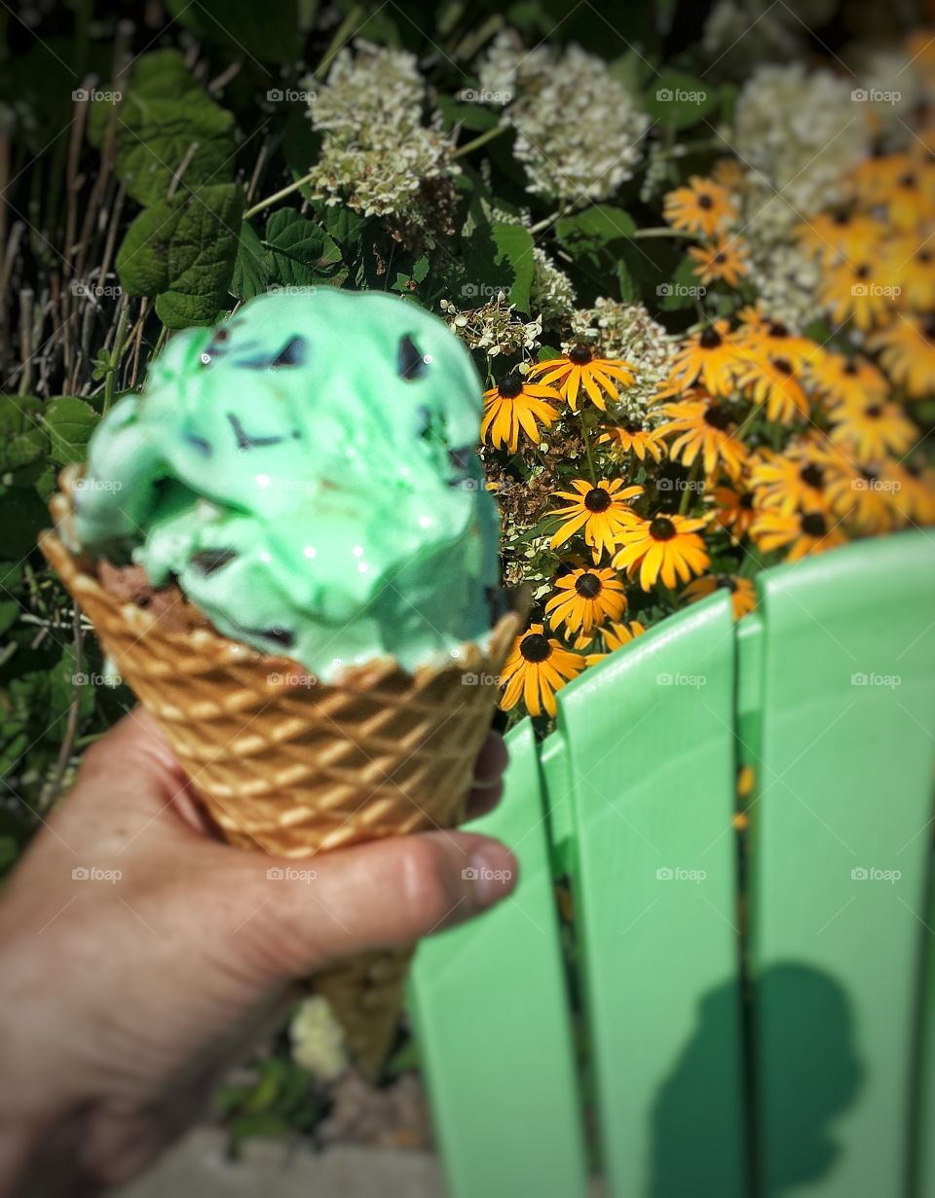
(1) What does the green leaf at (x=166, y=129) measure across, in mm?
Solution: Roughly 75 mm
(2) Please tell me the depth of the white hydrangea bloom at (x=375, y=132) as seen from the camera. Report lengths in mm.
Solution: Roughly 963 mm
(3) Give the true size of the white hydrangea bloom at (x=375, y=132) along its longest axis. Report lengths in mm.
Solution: Roughly 119 mm
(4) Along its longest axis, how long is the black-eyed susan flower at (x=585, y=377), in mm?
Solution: Roughly 73 mm
